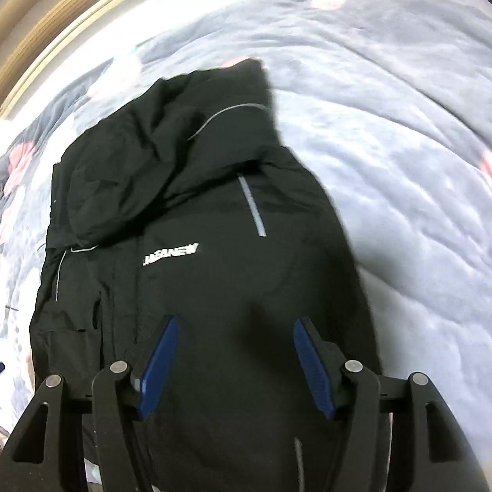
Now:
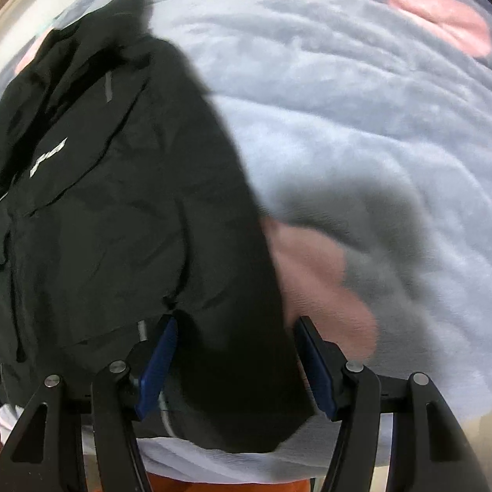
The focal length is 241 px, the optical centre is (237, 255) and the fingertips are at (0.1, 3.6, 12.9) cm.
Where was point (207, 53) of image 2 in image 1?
[356, 214]
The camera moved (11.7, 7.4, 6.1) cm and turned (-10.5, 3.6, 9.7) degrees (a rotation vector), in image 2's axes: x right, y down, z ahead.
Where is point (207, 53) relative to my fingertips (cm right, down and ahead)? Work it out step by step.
Same point in image 1: (356, 214)
Lens distortion: too large to triangulate
Estimated depth ~ 14.5 cm
Right of the camera ~ -2.5 cm
Down from the camera ~ -16.7 cm
Offset = (right, down, depth) - fingertips = (-2.5, -16.7, 14.5) - (0.1, 3.6, 12.9) = (-2.6, -20.3, 1.6) cm
Between the fingers? no
